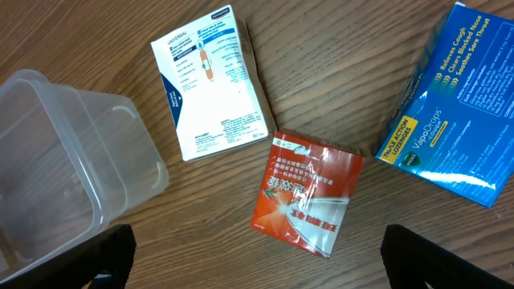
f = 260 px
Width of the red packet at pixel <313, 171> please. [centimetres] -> 7 centimetres
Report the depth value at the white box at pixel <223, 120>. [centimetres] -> 21 centimetres
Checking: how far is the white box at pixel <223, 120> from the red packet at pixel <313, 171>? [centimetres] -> 8 centimetres
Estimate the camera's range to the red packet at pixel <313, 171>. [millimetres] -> 202 millimetres
